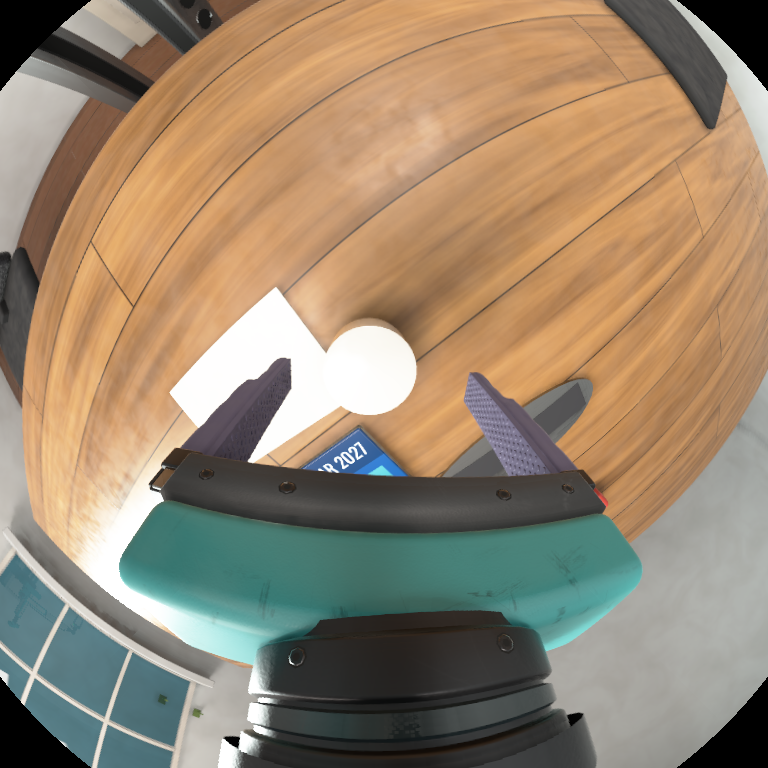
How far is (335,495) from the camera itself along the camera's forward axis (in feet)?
0.225

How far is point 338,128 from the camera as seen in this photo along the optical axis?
204 mm

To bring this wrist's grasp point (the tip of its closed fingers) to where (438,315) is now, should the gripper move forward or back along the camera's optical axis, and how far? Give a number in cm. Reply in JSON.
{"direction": "forward", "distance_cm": 7.3}

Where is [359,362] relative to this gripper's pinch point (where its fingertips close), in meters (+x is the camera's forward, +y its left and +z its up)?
(0.033, 0.018, 0.015)

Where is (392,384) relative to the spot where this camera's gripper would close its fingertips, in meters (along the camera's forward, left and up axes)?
(0.042, -0.010, -0.003)

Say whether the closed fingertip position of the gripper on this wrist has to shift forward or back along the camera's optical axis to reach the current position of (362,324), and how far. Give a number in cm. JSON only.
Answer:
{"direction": "forward", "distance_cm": 3.3}

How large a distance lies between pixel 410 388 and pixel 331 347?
0.077 m

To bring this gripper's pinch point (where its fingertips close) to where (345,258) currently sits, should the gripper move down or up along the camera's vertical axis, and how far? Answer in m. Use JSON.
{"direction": "up", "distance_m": 0.116}

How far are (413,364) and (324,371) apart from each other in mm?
76

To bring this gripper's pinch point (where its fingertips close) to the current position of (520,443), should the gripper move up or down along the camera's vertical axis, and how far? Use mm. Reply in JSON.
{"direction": "down", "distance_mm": 31}

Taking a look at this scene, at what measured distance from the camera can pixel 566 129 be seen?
19.5 centimetres

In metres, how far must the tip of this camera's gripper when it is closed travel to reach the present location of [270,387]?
0.081

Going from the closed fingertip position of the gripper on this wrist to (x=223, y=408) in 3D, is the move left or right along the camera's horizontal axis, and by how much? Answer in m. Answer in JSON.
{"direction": "left", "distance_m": 0.072}

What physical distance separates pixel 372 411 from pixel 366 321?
81mm

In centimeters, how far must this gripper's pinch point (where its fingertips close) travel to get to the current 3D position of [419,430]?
14.1

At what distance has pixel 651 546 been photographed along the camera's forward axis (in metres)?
1.549

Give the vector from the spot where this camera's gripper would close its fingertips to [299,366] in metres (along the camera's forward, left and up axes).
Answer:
(0.084, 0.085, 0.015)

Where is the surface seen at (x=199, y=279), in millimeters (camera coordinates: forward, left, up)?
(254, 197, 112)

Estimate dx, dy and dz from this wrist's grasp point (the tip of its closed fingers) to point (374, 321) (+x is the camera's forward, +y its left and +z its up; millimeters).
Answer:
(49, 6, 53)

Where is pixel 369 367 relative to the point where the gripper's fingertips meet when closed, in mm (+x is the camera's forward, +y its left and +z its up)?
(36, 10, 11)
